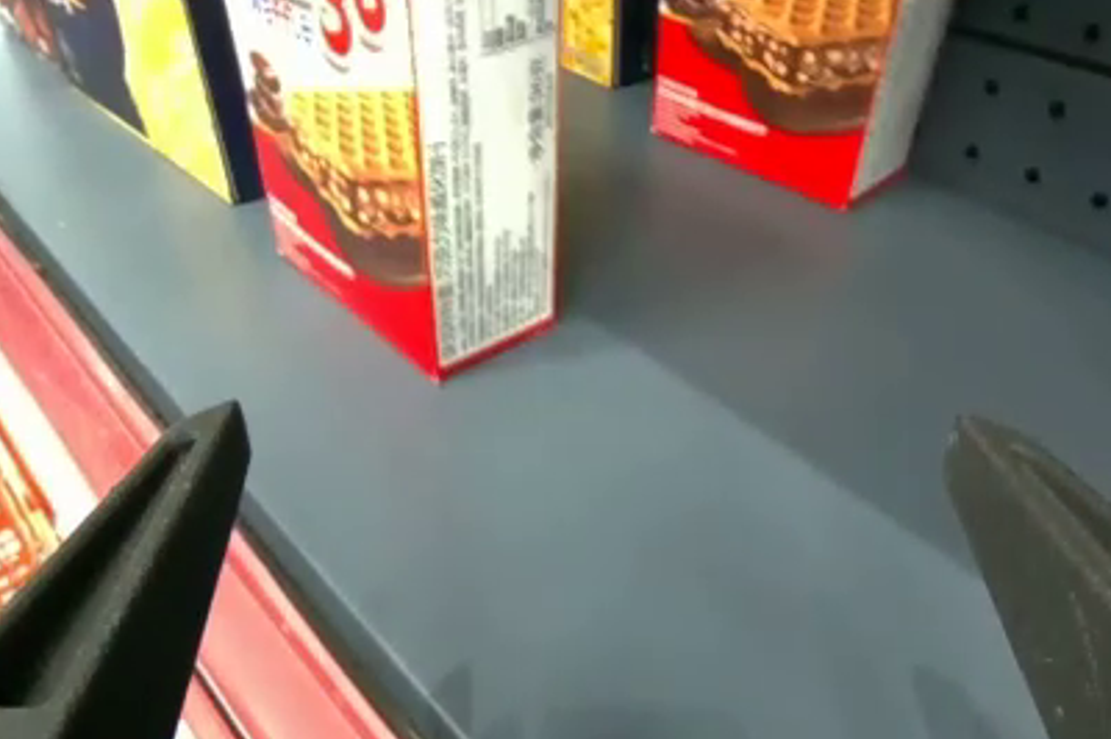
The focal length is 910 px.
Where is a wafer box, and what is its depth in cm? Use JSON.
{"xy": [798, 45], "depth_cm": 31.7}
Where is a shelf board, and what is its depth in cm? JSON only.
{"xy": [617, 548], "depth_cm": 22.9}
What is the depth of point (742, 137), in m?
0.355
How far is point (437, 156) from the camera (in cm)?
21.7
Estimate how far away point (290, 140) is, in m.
0.259
